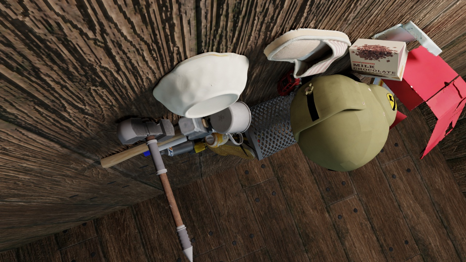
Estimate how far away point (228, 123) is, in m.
0.807
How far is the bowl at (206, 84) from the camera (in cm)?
62.9
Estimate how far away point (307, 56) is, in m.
0.638
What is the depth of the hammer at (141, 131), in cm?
89.8
